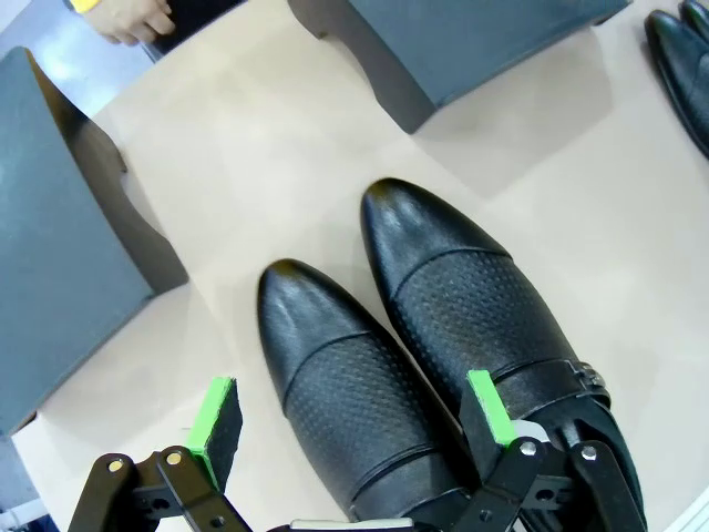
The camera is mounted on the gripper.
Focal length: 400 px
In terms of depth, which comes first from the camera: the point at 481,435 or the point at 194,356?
point at 481,435

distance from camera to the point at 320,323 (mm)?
222

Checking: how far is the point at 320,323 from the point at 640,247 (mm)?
240

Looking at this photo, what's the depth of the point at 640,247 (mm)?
248

